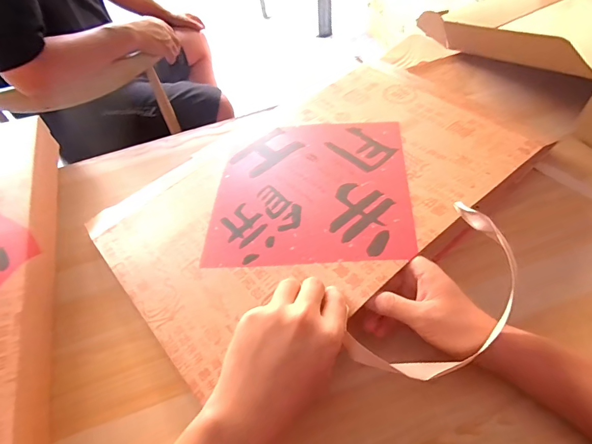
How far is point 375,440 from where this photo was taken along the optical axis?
0.370 m

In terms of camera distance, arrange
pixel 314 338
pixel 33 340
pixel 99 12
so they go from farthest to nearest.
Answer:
pixel 99 12 → pixel 33 340 → pixel 314 338

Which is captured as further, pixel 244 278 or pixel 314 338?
pixel 244 278

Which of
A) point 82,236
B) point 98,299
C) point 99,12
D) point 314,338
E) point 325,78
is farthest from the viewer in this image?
point 325,78

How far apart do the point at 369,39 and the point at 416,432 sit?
2.212m

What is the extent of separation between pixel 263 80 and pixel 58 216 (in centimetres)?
219.2

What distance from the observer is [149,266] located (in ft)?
1.485

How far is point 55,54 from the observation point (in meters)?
0.763

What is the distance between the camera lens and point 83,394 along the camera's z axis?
408 millimetres

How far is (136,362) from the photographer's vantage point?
17.27 inches

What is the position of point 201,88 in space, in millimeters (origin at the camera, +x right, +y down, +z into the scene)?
(-257, -362, 1062)

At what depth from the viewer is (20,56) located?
722mm

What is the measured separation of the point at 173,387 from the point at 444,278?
0.308 metres

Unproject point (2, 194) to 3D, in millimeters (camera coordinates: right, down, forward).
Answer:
(-376, -35, 501)

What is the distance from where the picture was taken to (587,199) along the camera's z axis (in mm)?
505

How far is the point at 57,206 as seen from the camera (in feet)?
1.819

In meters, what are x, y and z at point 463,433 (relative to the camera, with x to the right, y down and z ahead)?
(0.154, 0.195, 0.361)

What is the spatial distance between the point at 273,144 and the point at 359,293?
0.265 m

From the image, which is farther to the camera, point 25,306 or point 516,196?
point 516,196

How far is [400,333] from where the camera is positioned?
1.311ft

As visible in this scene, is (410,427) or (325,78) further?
(325,78)

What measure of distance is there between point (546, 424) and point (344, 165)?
13.29 inches

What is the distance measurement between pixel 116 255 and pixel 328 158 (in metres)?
0.291
